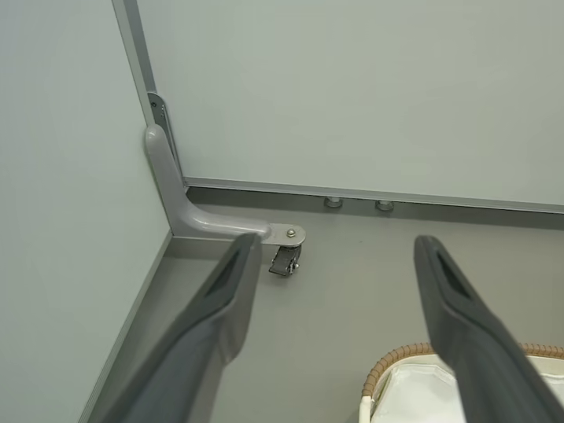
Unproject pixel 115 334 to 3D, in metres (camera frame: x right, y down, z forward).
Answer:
(-0.196, 0.147, 0.475)

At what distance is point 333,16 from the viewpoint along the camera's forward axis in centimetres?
50.9

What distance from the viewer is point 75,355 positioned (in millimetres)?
398

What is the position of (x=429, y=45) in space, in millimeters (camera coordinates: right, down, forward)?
(204, -230, 515)

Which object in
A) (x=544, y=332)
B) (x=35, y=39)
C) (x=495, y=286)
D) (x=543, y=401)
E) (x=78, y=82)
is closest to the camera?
(x=543, y=401)

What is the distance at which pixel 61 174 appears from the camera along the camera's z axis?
366mm

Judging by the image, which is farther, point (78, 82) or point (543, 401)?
point (78, 82)

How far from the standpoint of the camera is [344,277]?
2.118 feet

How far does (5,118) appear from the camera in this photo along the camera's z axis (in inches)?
11.76

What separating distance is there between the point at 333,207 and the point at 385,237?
0.124 meters

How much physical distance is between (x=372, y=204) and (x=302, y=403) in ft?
1.405

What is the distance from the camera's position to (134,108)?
48.4 cm

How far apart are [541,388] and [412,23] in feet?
1.775

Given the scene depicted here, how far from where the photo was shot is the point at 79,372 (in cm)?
40.7

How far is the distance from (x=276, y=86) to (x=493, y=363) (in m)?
0.565

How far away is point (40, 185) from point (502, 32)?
0.563 metres

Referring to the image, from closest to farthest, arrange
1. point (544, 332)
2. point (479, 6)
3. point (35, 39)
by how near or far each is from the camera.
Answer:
point (35, 39)
point (479, 6)
point (544, 332)

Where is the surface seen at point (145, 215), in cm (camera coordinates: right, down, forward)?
(-17.8, 0.5, 53.2)

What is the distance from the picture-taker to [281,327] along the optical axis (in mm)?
578

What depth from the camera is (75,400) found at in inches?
15.73

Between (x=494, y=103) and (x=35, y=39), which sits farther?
(x=494, y=103)

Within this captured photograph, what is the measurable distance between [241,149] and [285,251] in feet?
0.621

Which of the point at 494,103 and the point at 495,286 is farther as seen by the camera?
the point at 495,286
